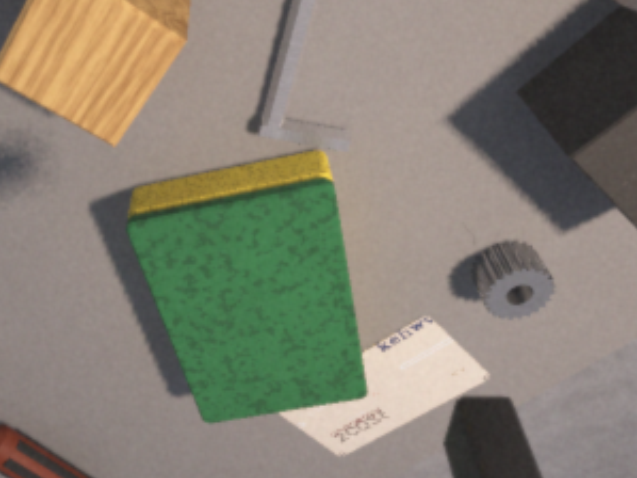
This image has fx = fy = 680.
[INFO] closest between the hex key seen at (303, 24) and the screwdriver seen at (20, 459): the hex key
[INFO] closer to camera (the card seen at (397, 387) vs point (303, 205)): point (303, 205)
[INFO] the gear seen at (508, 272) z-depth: 10 in
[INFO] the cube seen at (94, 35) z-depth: 6 in
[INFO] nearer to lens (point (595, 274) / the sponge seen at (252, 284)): the sponge seen at (252, 284)
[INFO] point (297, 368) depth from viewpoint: 11 in
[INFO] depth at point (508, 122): 9 in
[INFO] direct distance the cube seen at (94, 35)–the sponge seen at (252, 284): 4 in
